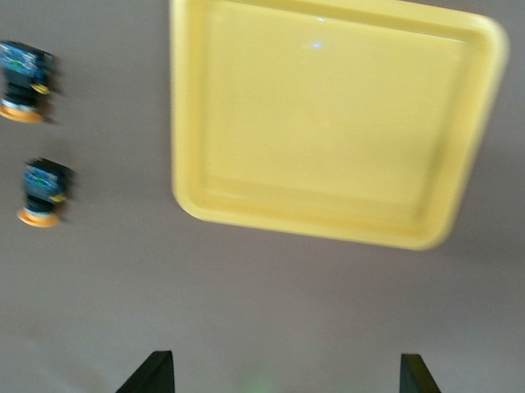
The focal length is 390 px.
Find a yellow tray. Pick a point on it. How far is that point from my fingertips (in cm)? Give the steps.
Where the fingertips would meet: pixel (291, 362), depth ≈ 16.4 cm
Yellow tray: pixel (190, 110), depth ≈ 42.1 cm
Ahead = object depth − fingertip depth = 42.1 − 16.4 = 25.7 cm
Right of the fingertips ≈ -12.8 cm
Down from the fingertips ≈ -18.2 cm
Total distance = √(ahead² + right² + down²) = √(25.7² + (-12.8)² + (-18.2)²) = 34.0 cm
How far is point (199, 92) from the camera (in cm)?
42.4
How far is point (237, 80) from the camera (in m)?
0.42
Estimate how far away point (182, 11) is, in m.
0.37
